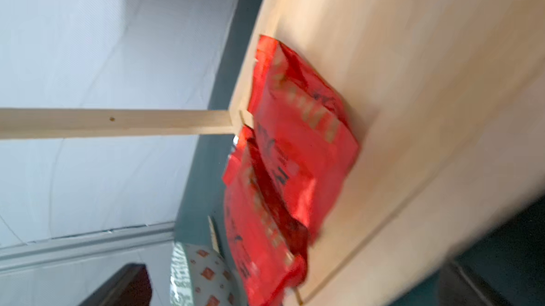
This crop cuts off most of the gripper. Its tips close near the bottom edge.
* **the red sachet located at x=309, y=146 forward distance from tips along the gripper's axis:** 5.7 cm
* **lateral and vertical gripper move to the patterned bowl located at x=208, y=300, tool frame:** left by 6.4 cm; down by 15.6 cm
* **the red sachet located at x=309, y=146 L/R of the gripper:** right
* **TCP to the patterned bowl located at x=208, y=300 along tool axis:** 9.7 cm
